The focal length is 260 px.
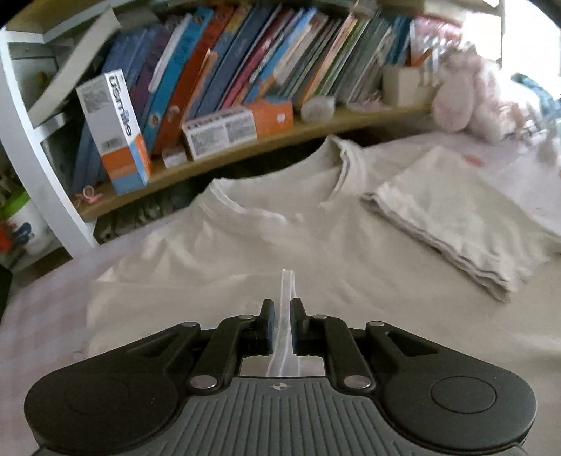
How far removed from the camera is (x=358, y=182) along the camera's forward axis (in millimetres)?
267

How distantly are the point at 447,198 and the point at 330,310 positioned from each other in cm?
17.8

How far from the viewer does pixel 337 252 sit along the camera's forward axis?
208 millimetres

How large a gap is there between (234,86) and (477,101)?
0.41 metres

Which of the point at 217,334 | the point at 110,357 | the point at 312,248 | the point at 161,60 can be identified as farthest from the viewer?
the point at 161,60

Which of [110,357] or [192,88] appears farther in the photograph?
[192,88]

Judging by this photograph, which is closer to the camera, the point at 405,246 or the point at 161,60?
the point at 405,246

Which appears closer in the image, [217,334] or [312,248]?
[217,334]

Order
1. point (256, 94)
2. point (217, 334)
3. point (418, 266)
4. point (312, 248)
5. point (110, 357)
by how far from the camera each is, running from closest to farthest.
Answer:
point (110, 357) < point (217, 334) < point (418, 266) < point (312, 248) < point (256, 94)

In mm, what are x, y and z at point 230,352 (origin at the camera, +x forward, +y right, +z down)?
(73, -15, 32)

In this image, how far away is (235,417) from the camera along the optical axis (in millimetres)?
48

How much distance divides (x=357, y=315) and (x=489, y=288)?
10.9 cm

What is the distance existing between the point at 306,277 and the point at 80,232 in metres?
0.28

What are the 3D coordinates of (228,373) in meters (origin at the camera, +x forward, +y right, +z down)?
(0.064, -0.014, 0.035)

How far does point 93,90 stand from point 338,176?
0.932ft

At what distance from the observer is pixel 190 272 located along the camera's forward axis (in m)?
0.21

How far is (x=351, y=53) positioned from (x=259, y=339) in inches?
17.56

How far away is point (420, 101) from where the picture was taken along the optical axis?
382 mm

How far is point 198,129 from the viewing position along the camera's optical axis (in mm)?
287

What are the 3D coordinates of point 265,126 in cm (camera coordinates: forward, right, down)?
(32.1, -2.0, -15.2)

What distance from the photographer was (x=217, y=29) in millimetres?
256

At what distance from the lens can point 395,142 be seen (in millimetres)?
340

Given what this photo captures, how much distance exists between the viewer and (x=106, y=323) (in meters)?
0.19
